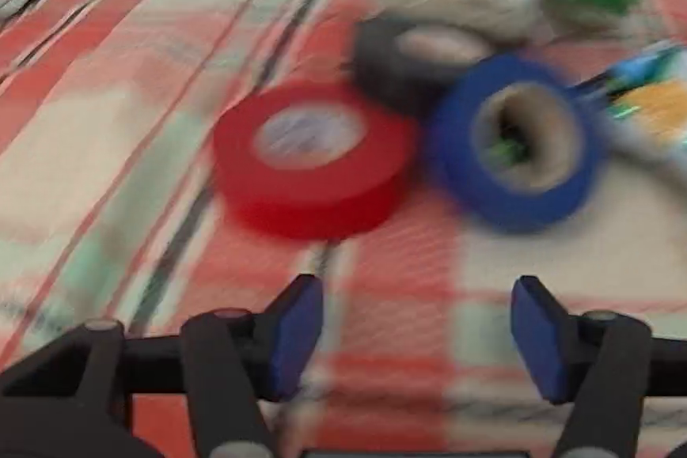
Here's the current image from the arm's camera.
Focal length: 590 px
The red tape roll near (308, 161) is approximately seven centimetres in width.
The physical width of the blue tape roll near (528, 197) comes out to six centimetres.
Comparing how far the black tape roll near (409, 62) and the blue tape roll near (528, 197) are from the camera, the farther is the black tape roll.
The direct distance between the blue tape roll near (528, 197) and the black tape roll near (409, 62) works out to seven centimetres.
